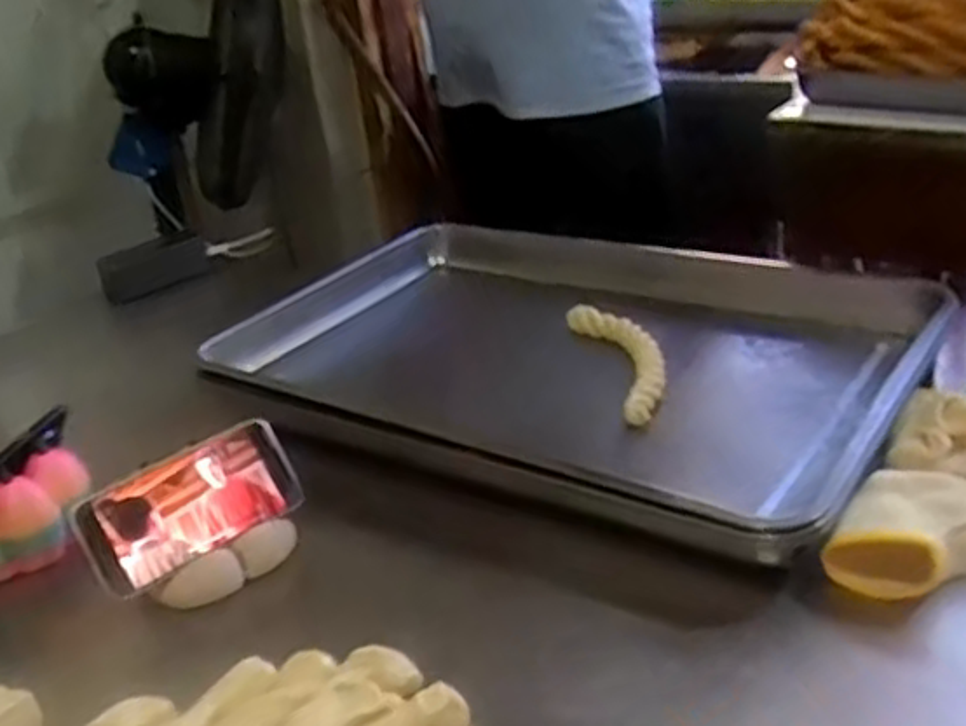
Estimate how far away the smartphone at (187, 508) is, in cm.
72.9
